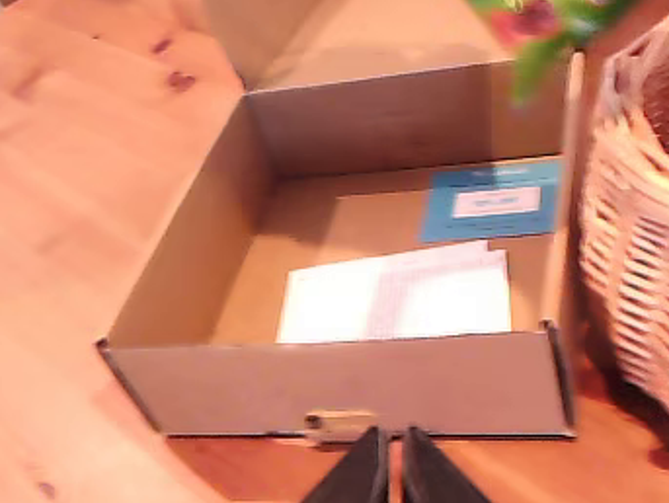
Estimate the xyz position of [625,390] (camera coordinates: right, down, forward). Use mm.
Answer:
(124, 59, 370)

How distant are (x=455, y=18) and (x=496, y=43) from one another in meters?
0.054

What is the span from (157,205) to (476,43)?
23.1 cm

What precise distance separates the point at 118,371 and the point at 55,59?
49.5cm

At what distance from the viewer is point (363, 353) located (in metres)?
0.347

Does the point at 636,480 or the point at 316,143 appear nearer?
the point at 636,480

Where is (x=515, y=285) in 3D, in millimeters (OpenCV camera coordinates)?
(90, 17, 432)

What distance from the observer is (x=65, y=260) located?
565mm

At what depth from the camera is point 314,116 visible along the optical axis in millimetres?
522

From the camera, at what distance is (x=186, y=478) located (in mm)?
405

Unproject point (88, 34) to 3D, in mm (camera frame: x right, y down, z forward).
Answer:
(-224, -199, 828)

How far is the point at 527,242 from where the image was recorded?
45.2cm

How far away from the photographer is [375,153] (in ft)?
1.740

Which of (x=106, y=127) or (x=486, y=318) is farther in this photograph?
(x=106, y=127)

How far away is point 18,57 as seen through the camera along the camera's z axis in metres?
0.836

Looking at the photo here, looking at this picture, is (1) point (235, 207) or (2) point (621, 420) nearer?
(2) point (621, 420)

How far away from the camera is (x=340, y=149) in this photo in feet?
1.753

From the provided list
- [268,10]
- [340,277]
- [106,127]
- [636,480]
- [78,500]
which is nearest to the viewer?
[636,480]

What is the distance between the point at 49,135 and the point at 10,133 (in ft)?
0.144

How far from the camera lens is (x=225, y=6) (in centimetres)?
52.5

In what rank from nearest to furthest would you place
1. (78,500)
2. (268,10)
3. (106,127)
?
(78,500), (268,10), (106,127)

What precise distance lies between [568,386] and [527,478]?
1.81 inches

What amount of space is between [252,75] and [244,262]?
11.4 centimetres
